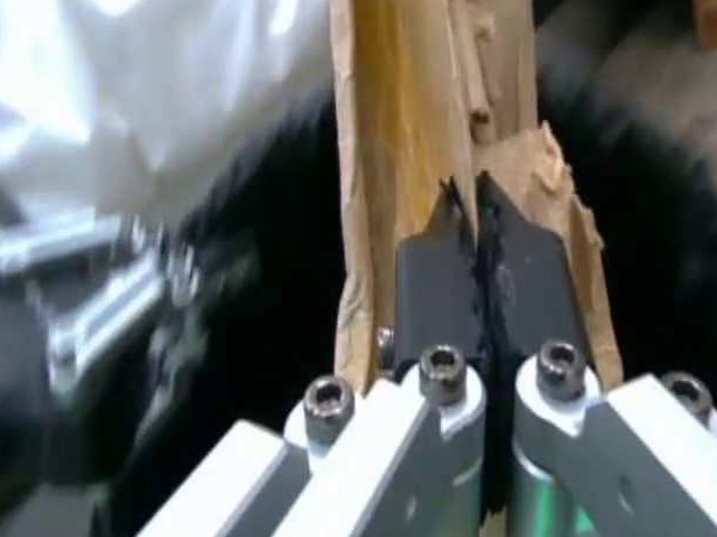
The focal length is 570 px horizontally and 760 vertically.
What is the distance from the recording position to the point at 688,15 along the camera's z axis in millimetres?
1105

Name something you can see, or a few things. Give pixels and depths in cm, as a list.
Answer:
- paper (413, 35): 14.0 cm

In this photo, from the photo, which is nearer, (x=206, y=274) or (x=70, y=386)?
(x=70, y=386)

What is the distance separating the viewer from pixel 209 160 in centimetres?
55.2

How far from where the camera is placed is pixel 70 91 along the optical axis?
45.4cm

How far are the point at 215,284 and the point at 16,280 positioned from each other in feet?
0.188

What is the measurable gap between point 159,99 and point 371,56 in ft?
1.284

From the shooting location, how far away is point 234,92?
52.9cm

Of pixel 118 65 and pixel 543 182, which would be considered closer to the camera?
pixel 543 182

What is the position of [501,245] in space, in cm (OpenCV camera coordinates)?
(3.0, -0.4, 11.5)

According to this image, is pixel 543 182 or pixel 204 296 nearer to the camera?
pixel 543 182

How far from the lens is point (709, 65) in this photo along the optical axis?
0.928m

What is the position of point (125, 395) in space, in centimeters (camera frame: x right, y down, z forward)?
(-7.2, 2.9, 18.6)

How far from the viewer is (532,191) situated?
0.140 metres

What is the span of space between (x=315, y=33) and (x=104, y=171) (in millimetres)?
214

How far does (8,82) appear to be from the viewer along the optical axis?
1.422ft

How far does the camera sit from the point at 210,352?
0.656 ft

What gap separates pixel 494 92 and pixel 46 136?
1.321 feet
